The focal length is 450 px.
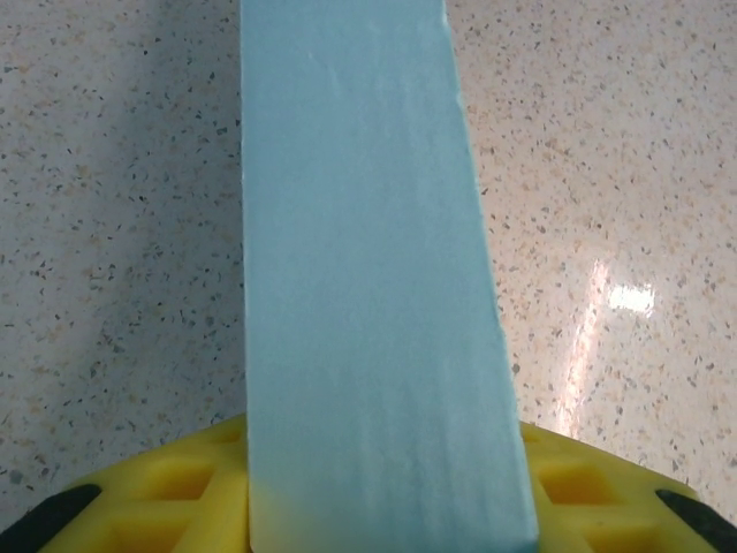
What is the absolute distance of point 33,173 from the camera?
0.607 feet

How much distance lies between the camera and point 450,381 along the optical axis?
0.214 ft

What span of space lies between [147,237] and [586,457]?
0.572ft

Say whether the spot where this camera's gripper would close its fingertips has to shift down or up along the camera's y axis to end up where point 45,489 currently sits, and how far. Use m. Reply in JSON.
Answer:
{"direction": "down", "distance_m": 0.042}

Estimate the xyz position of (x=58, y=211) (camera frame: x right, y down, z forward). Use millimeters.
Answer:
(-128, -26, 182)

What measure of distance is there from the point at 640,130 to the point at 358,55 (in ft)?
0.621

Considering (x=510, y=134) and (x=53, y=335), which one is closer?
(x=53, y=335)

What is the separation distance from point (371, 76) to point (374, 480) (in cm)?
6.9

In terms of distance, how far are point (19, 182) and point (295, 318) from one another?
182 mm

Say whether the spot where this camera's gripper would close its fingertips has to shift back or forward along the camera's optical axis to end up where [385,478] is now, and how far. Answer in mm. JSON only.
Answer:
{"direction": "back", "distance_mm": 32}

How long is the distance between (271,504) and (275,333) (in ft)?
0.078

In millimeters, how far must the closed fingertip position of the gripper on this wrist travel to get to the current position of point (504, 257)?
124

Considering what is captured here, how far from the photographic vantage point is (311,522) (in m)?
0.060

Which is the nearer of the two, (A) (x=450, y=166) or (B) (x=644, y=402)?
(A) (x=450, y=166)

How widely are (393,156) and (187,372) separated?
0.134 meters

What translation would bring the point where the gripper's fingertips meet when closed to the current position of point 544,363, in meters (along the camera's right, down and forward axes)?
(0.072, 0.002, 0.092)

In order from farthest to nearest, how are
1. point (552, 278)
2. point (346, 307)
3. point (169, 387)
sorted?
point (552, 278)
point (169, 387)
point (346, 307)

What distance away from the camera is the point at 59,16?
7.97 inches

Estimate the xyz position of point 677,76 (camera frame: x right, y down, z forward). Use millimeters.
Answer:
(156, -101, 224)

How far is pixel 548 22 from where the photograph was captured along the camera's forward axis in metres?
0.225

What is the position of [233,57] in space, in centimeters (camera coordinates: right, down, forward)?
(-6.2, -10.1, 20.5)

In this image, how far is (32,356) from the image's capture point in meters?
0.169

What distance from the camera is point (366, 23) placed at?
3.44 inches

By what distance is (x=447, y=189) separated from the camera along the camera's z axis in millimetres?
76

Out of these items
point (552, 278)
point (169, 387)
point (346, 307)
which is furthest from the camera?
point (552, 278)

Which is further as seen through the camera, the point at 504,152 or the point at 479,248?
the point at 504,152

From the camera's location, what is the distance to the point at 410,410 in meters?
0.064
